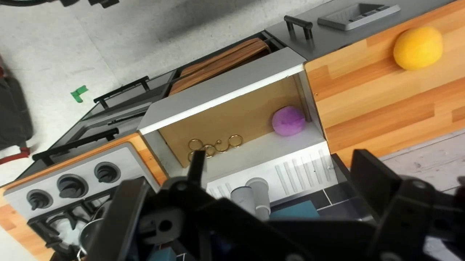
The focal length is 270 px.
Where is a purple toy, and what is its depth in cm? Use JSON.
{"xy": [288, 120], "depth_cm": 58.1}
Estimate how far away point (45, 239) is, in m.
0.583
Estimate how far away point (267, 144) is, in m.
0.596
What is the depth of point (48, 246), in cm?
58.7
